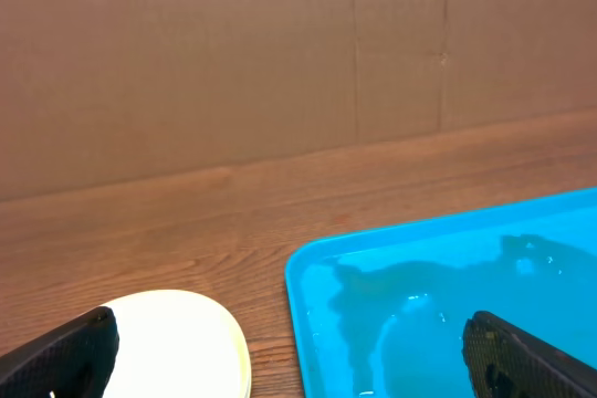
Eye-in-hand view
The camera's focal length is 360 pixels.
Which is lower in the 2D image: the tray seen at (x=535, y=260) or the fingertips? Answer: the fingertips
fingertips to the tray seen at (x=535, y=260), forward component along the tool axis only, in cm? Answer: 20.0 cm
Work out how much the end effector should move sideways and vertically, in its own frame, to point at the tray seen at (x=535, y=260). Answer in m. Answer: 0.224 m right, 0.122 m down
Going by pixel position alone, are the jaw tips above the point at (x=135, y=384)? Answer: yes
